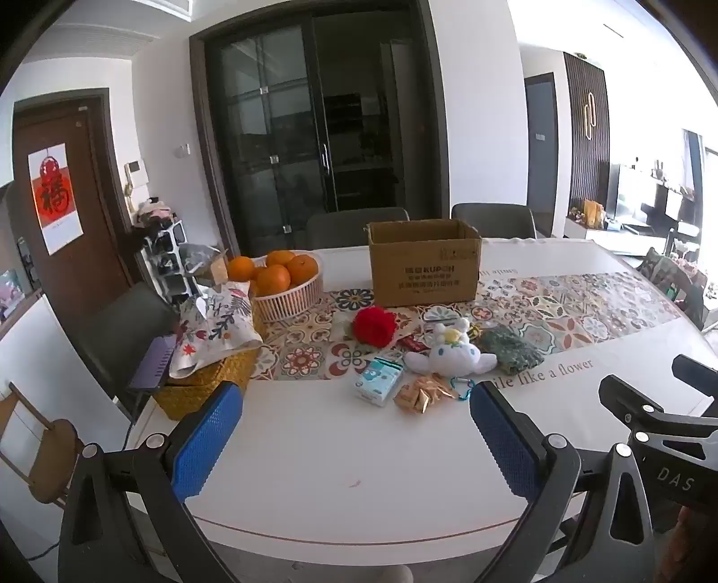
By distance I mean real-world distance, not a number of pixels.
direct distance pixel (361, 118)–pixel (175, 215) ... 149.5 centimetres
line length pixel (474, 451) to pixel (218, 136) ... 208.3 centimetres
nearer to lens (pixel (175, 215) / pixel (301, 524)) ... pixel (301, 524)
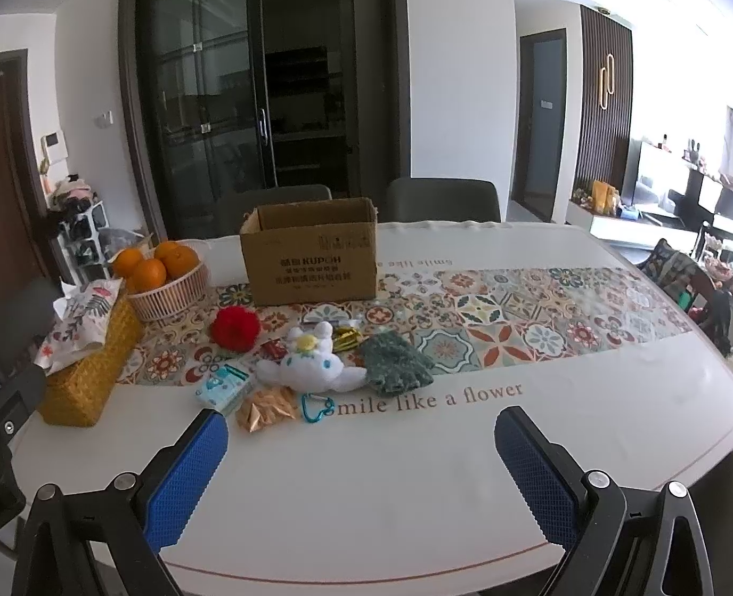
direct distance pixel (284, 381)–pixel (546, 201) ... 357.3 centimetres
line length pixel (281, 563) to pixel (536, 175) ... 402.2 centimetres
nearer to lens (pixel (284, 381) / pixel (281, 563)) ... pixel (281, 563)
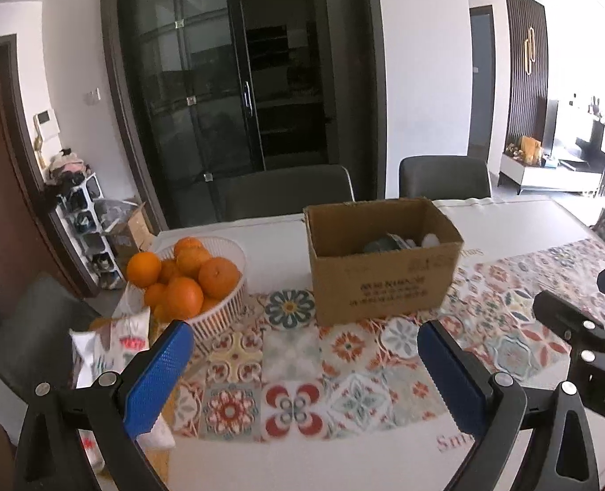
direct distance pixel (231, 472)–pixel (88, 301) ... 204.7 centimetres
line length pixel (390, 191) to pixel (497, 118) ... 196.8 centimetres
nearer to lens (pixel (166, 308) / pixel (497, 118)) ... pixel (166, 308)
